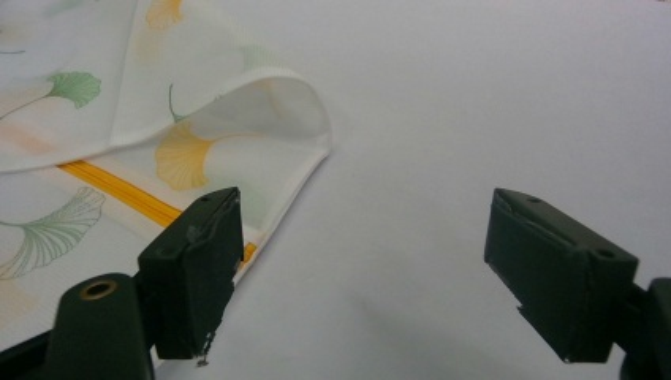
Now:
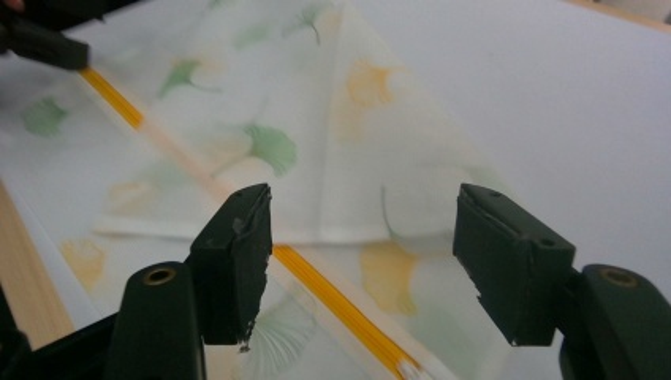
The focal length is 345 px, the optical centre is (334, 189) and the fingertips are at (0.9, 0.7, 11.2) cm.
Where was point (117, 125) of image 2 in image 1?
out of view
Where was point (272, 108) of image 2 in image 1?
[80, 57]
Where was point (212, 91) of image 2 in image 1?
[15, 53]
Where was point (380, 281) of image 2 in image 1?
[175, 167]
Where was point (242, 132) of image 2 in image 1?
[44, 80]
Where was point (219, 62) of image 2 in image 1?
[26, 29]
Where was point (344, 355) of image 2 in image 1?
[128, 231]
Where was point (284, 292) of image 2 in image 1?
[70, 196]
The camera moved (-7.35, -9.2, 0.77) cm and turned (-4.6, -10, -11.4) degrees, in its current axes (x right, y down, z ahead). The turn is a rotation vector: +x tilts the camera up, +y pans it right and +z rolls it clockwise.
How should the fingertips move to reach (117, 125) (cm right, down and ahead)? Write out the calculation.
In image 1: out of view, so can't triangulate
Depth: about 27.8 cm
Right of the camera = (x - centre x) * depth / focal length = (117 - 334) * 27.8 / 345 = -17.5 cm
Down from the camera = (y - centre y) * depth / focal length = (125 - 189) * 27.8 / 345 = -5.2 cm
From the fingertips = (right, down, depth) - fingertips = (-17.5, -5.2, 27.8) - (0.9, 0.7, 11.2) = (-18.4, -5.9, 16.6) cm
If I closed now, would that point be between the fingertips? no
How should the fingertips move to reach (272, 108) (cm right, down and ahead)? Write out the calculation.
In image 1: (80, 57)
Lens distortion: small
Corrected for the turn = (80, 57) rotated by (4.6, 10, 11.4) degrees = (186, -1)
Shift in y = -1 - 108 = -109 px
Pixels from centre = -1 - 189 = -190 px
Depth = (focal length * move down - pixels from centre * move ahead) / shift = (345 * (-9.2) - (-190) * 0.77) / (-109) = (-3174 - (-146.3)) / (-109) = -3027.7 / (-109) = 27.8 cm
Right of the camera = (x - centre x) * depth / focal length = (272 - 334) * 27.8 / 345 = -5.0 cm
Down from the camera = (y - centre y) * depth / focal length = (108 - 189) * 27.8 / 345 = -6.5 cm
From the fingertips = (right, down, depth) - fingertips = (-5.0, -6.5, 27.8) - (0.9, 0.7, 11.2) = (-5.9, -7.2, 16.6) cm
If I closed now, would that point be between the fingertips? no
